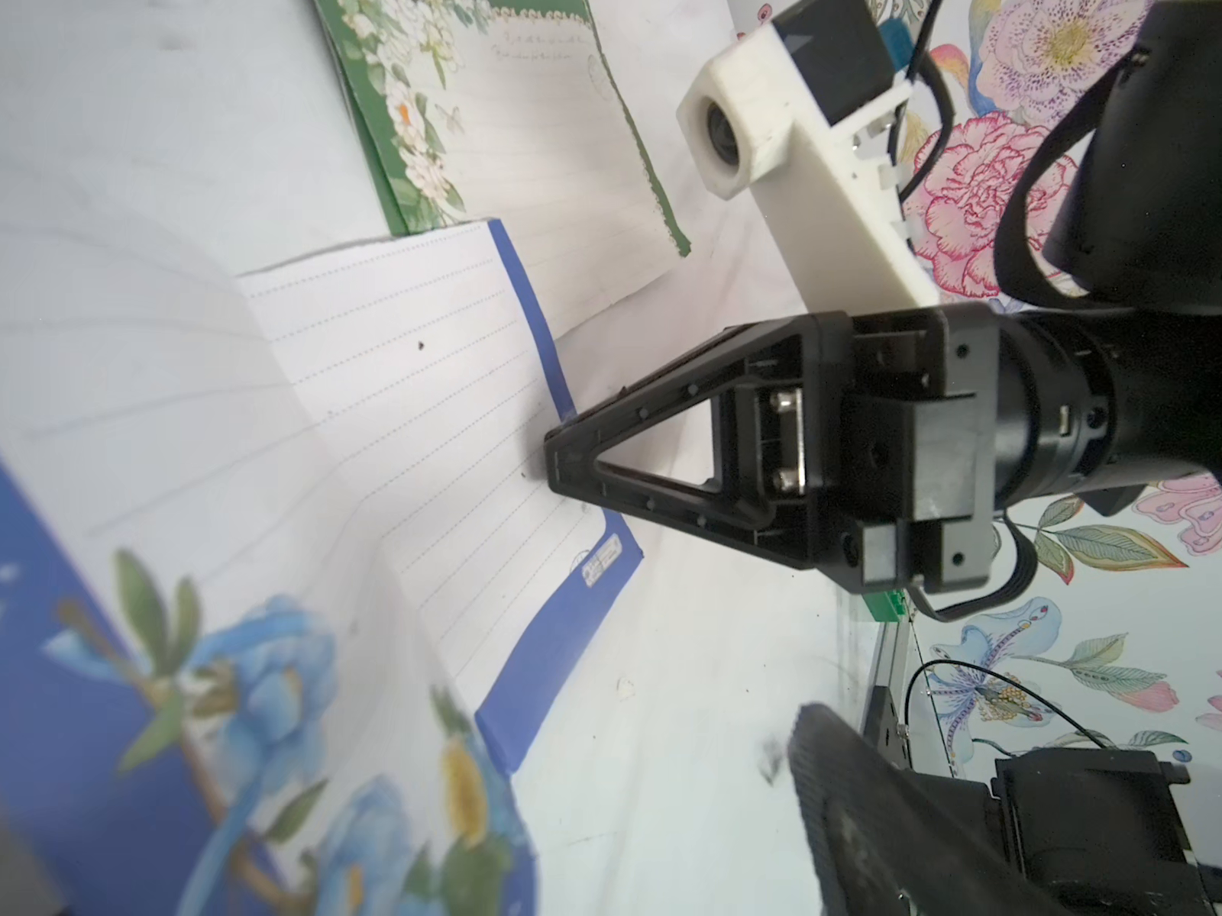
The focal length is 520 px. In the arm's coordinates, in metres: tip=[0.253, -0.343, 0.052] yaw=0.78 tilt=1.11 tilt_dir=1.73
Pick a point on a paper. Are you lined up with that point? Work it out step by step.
Paper: pixel (497, 122)
Where the gripper would land if lowered vertically: (434, 718)
Offset right in the picture ≈ 0.005 m
Offset up in the picture ≈ 0.175 m
Picture right, in the arm's axes = (cos(yaw), sin(yaw)) = (cos(0.78), sin(0.78)) = (0.711, 0.703)
Picture up, in the arm's axes = (-sin(yaw), cos(yaw)) = (-0.703, 0.711)
Move = offset right × picture right + offset up × picture up = 0.005 × (0.711, 0.703) + 0.175 × (-0.703, 0.711) = (-0.119, 0.128) m
Goal = tip + move = (0.253, -0.343) + (-0.119, 0.128) = (0.134, -0.215) m
Length of the move = √((-0.119)² + 0.128²) = 0.175 m
Lined up (within 0.02 m)? 0.175 ≥ 0.02, so no
